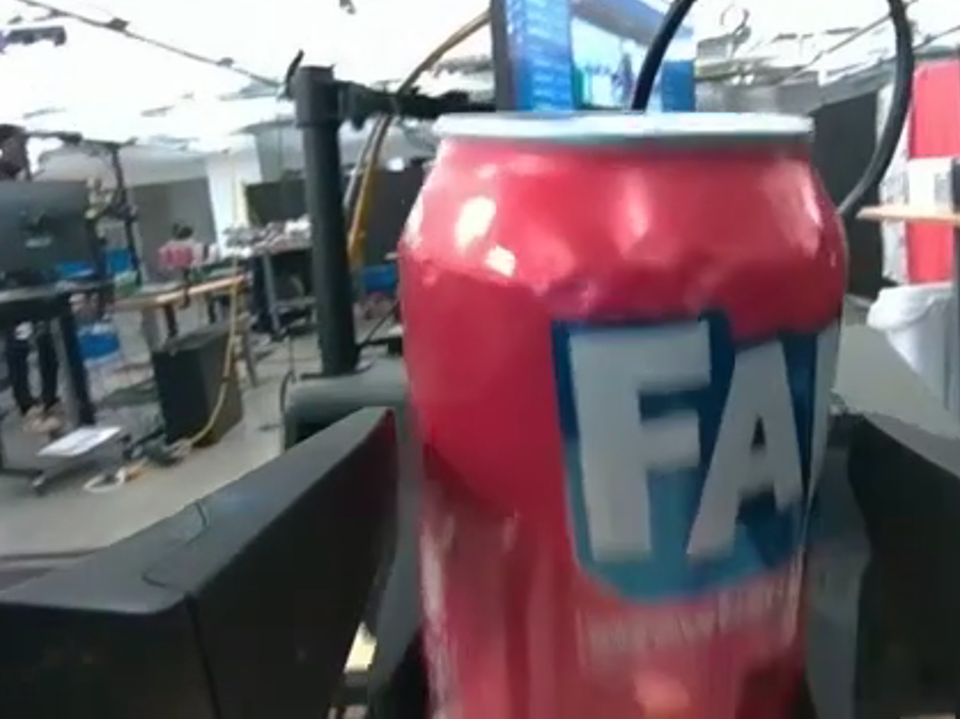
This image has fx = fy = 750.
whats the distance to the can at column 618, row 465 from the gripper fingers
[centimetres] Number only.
3
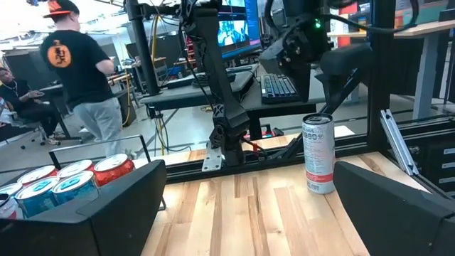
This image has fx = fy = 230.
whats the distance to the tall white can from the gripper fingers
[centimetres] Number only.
36
